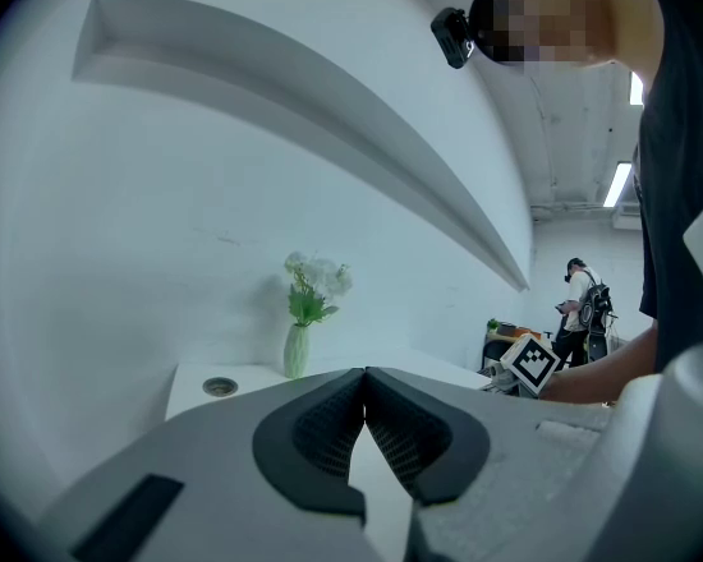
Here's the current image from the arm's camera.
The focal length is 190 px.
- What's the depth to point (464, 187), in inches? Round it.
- Depth: 27in.
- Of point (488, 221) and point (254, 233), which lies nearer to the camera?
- It's point (254, 233).
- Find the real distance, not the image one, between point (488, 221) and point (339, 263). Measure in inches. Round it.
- About 38in.
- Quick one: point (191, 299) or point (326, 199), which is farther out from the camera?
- Point (326, 199) is the farther one.
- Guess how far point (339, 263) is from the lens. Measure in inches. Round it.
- The depth is 22in.
